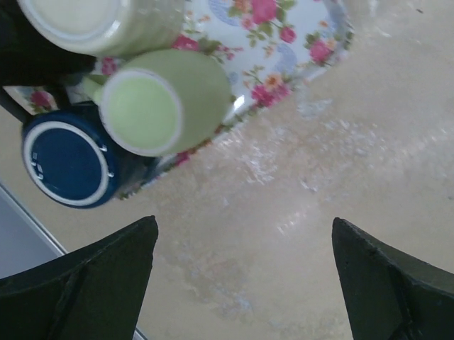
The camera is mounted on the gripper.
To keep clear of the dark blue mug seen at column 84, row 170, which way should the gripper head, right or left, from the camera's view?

Right

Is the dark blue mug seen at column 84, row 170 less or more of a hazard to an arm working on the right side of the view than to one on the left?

Less

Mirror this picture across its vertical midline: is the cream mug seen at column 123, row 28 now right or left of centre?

Right

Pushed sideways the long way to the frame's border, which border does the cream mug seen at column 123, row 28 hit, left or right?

Right

